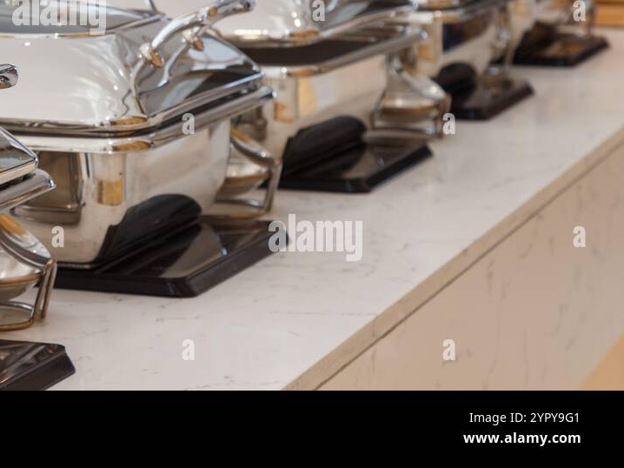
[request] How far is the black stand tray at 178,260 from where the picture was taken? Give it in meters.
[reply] Roughly 2.403 meters.
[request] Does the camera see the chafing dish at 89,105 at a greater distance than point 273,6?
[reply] no
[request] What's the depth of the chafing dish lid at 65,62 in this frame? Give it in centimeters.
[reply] Close to 231.5 centimeters.
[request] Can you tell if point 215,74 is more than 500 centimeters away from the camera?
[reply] no
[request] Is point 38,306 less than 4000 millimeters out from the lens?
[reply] yes
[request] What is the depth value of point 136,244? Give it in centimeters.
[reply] 242.1 centimeters, roughly.
